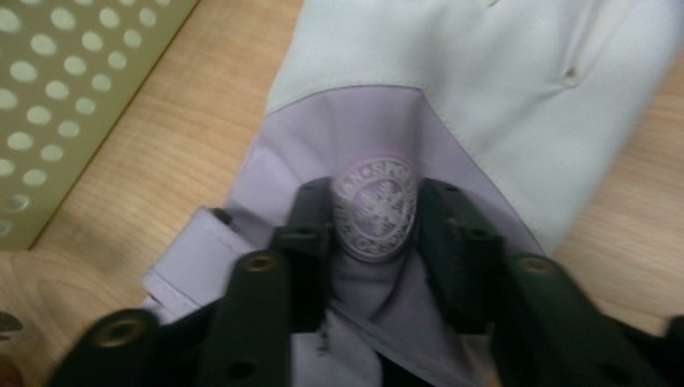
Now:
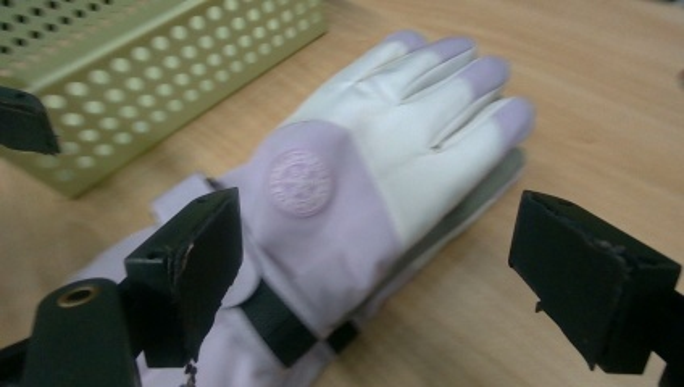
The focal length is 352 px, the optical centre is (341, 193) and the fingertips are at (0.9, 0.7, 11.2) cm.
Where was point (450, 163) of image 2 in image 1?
[602, 95]
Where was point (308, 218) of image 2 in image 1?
[399, 257]
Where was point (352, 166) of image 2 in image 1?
[434, 148]
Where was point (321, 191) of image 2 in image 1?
[407, 206]
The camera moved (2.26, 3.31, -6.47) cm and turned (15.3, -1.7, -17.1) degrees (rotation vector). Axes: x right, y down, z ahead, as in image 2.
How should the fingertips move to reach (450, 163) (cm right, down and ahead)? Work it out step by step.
Match in image 1: (602, 95)
Lens distortion: small
Corrected for the turn = (602, 95) rotated by (-15.3, 1.7, 17.1) degrees = (620, 272)
Parallax in x = 620 − 450 = 170 px
Pixels from centre = 620 − 341 = 279 px
Depth = (focal length × move right − pixels from centre × move ahead) ÷ parallax = (352 × 2.26 − 279 × (-6.47)) ÷ 170 = (795.52 − (-1805.13)) ÷ 170 = 2600.65 ÷ 170 = 15.3 cm
Right of the camera = (x − centre x) × depth ÷ focal length = (450 − 341) × 15.3 ÷ 352 = 4.7 cm
Down from the camera = (y − centre y) × depth ÷ focal length = (163 − 193) × 15.3 ÷ 352 = -1.3 cm
Offset = (right, down, depth) − fingertips = (4.7, -1.3, 15.3) − (0.9, 0.7, 11.2) = (3.8, -2.0, 4.1) cm
Between the fingers? no
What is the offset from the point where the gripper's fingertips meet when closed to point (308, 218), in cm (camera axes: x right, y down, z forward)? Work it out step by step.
Match in image 1: (399, 257)
Lens distortion: small
Corrected for the turn = (399, 257) rotated by (-15.3, 1.7, 17.1) degrees = (377, 379)
Parallax in y = 379 − 218 = 161 px
Pixels from centre = 379 − 193 = 186 px
Depth = (focal length × move down − pixels from centre × move ahead) ÷ parallax = (352 × 3.31 − 186 × (-6.47)) ÷ 161 = (1165.12 − (-1203.42)) ÷ 161 = 2368.54 ÷ 161 = 14.7 cm
Right of the camera = (x − centre x) × depth ÷ focal length = (308 − 341) × 14.7 ÷ 352 = -1.4 cm
Down from the camera = (y − centre y) × depth ÷ focal length = (218 − 193) × 14.7 ÷ 352 = 1.0 cm
Offset = (right, down, depth) − fingertips = (-1.4, 1.0, 14.7) − (0.9, 0.7, 11.2) = (-2.3, 0.3, 3.5) cm
Between the fingers? no
